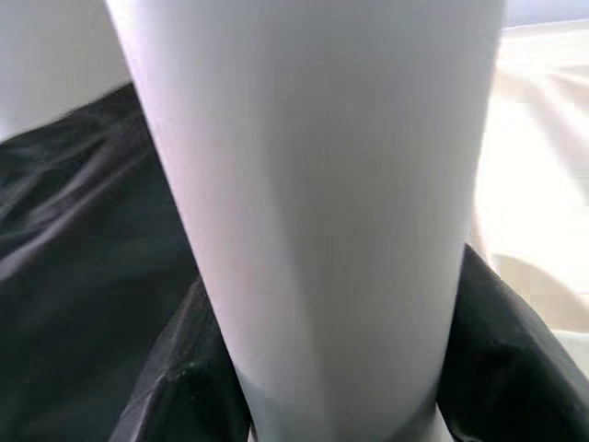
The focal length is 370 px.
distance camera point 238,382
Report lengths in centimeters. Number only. 6.1
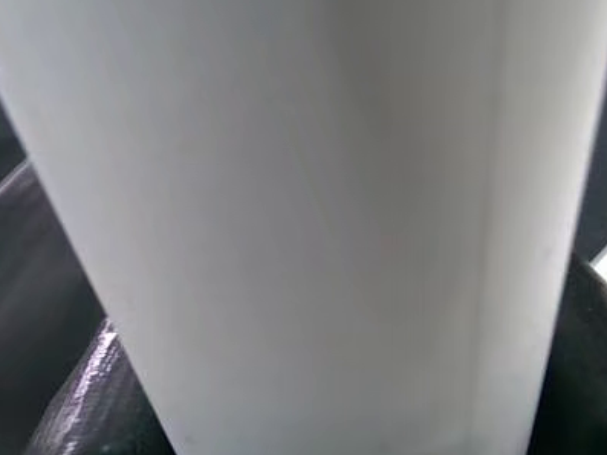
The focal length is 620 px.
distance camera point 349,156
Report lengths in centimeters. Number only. 4.8
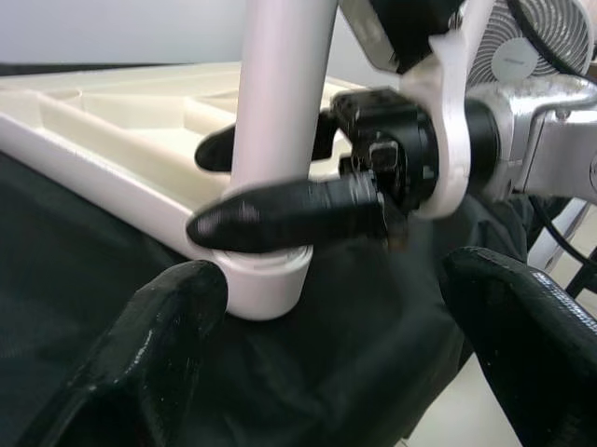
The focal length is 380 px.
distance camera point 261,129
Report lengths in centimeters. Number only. 15.4
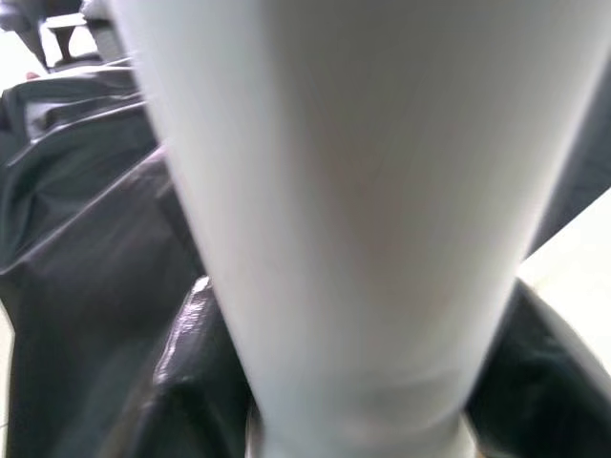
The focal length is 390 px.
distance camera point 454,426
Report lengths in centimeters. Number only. 6.4
